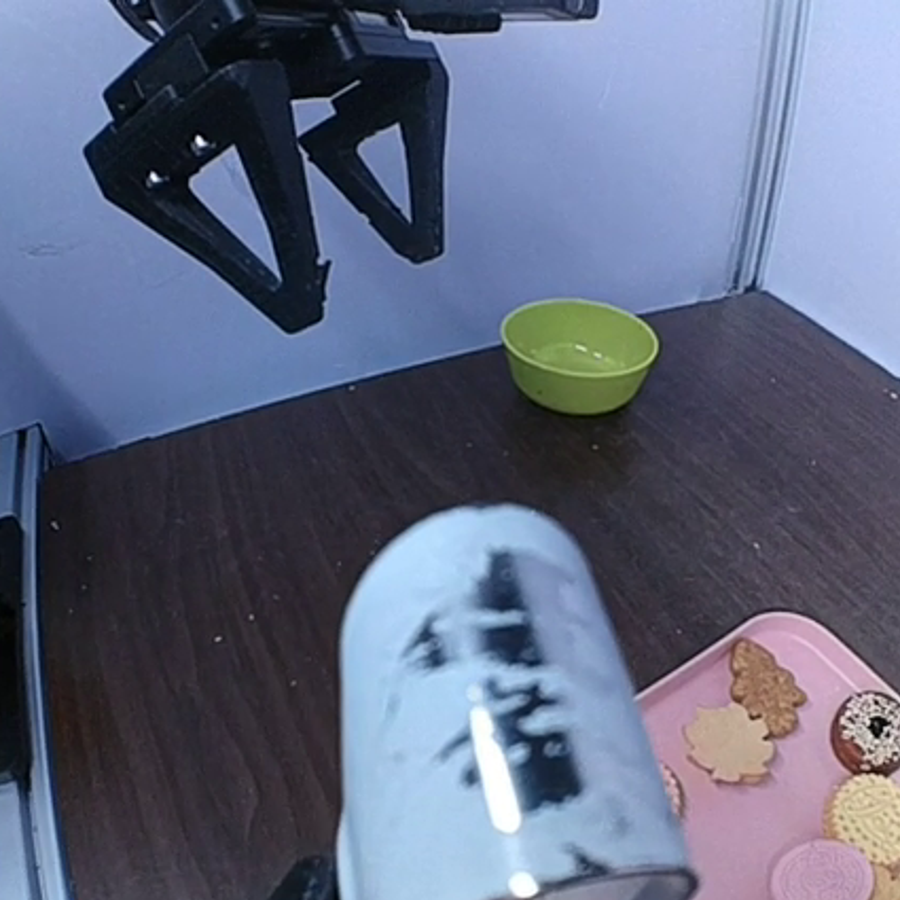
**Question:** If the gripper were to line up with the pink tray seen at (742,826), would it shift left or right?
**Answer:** right

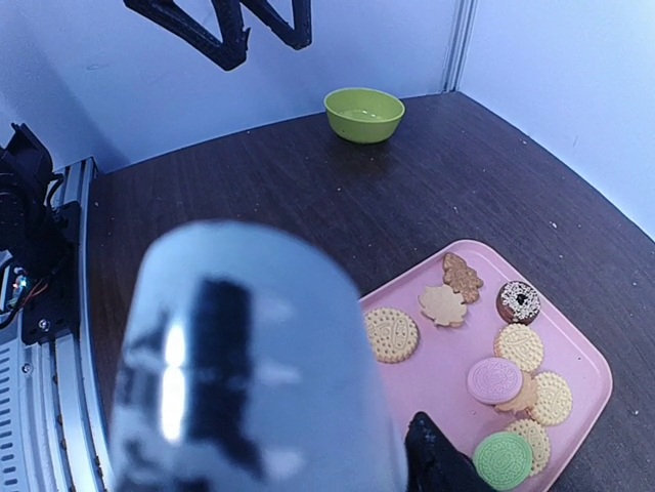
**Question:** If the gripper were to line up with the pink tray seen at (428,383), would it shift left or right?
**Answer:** right

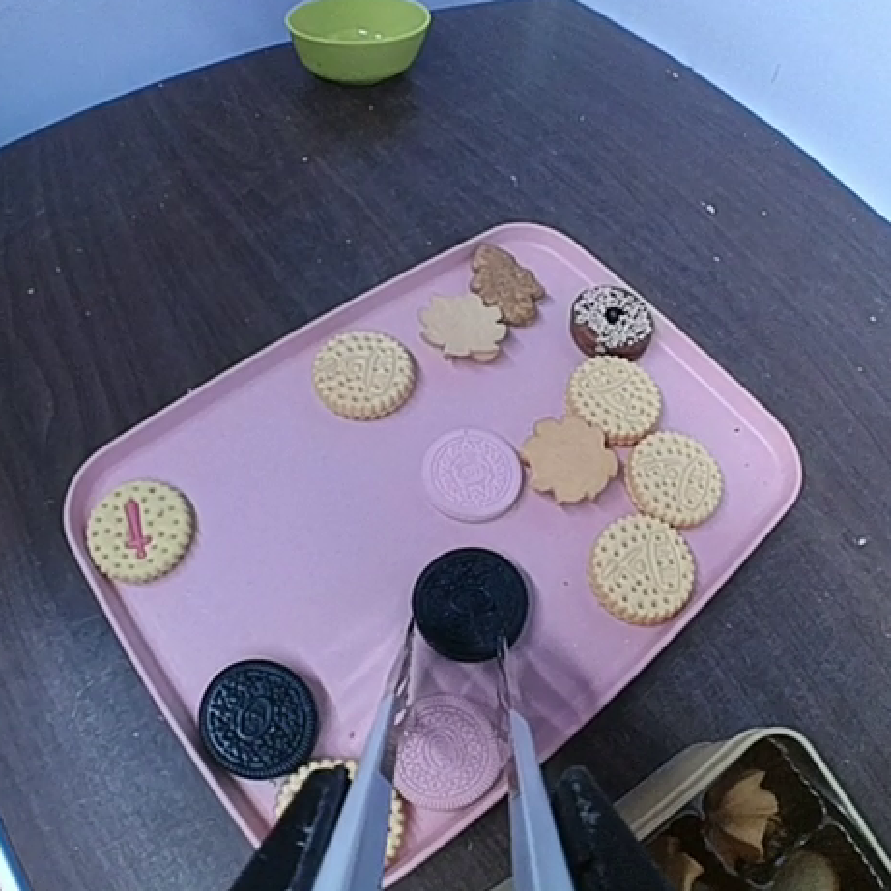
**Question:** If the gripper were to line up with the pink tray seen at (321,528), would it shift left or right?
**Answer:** left

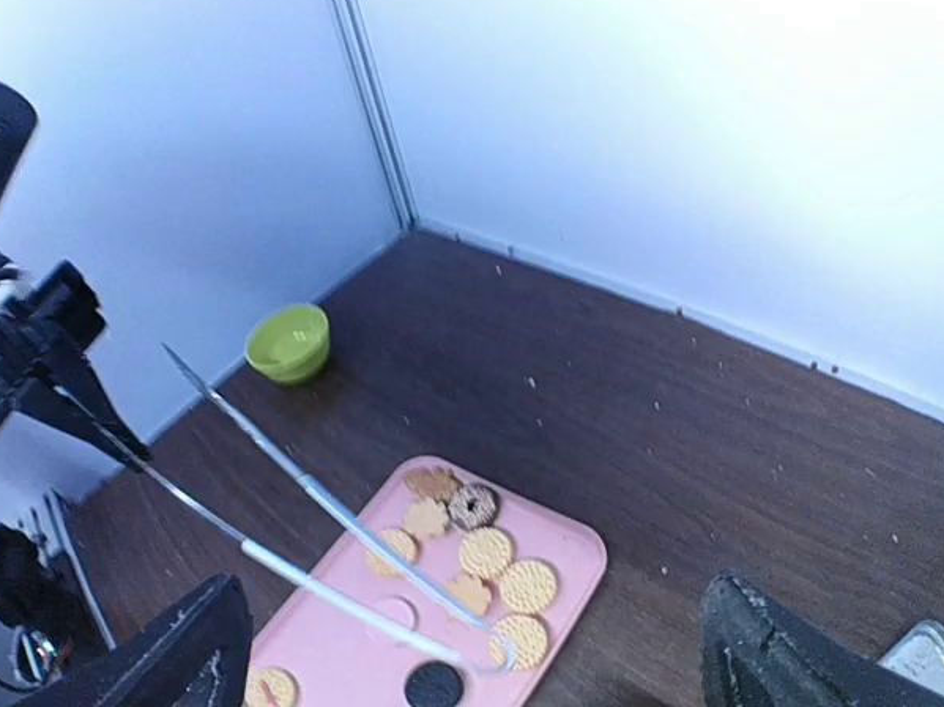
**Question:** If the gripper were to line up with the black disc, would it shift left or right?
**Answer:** left

